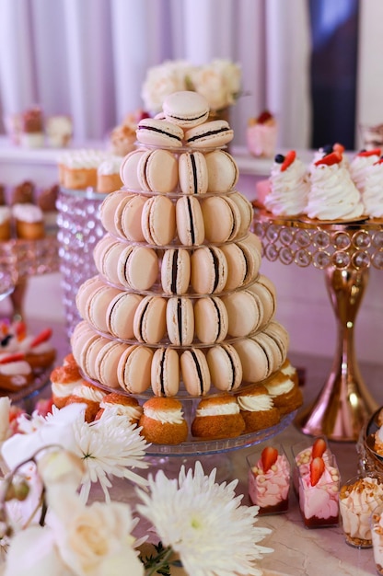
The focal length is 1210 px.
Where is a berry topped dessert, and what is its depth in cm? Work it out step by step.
Position in the image: (319, 492)
Edge pixels: (318, 526), (320, 456)
Span in pixels = sqrt((320 - 318)^2 + (526 - 456)^2) = 70 px
True span ≈ 6.7 cm
Depth = focal length * true span / span in pixels = 1210 * 6.7 / 70 = 115.8 cm
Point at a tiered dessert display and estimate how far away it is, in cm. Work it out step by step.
Position in the image: (184, 296)
Edge pixels: (168, 97), (203, 451)
Span in pixels = sqrt((203 - 168)^2 + (451 - 97)^2) = 356 px
True span ≈ 33.4 cm
Depth = focal length * true span / span in pixels = 1210 * 33.4 / 356 = 113.5 cm
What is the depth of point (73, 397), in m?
1.185
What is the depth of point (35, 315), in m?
1.873
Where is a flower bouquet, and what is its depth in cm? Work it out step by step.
Position in the image: (194, 80)
Edge pixels: (143, 85), (240, 81)
Span in pixels = sqrt((240 - 143)^2 + (85 - 81)^2) = 97 px
True span ≈ 12.0 cm
Depth = focal length * true span / span in pixels = 1210 * 12.0 / 97 = 149.7 cm
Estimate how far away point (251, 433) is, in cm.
115.5
